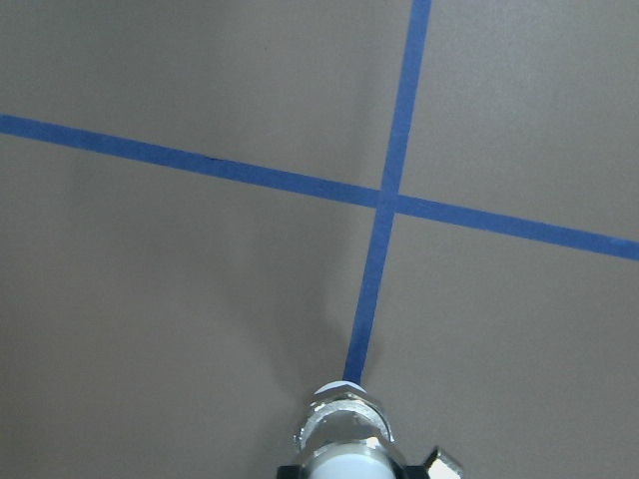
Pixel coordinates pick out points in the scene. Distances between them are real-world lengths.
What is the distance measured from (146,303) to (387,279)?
5.05 inches

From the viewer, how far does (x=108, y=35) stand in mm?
245

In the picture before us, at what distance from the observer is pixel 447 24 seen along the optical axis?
24.8cm

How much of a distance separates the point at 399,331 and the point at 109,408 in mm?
158

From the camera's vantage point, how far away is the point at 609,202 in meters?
0.249

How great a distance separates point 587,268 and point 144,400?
24.6 centimetres

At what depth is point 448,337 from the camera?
9.71 inches

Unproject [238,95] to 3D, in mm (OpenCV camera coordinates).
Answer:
(-43, -77, 246)

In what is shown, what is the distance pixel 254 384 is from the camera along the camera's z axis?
24.5 cm

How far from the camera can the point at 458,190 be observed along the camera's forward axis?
0.811 ft

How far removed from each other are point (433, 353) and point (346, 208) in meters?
0.090

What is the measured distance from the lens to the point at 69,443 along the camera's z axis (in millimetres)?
243

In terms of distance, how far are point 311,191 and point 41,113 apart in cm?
14.8

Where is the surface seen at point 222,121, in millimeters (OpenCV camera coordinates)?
(-52, -64, 246)

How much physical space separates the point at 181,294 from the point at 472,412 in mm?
167

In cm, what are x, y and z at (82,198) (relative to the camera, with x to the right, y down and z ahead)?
(-12.5, -2.3, 24.4)

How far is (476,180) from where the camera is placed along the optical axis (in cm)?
24.8

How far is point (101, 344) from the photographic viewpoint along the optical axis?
244 mm
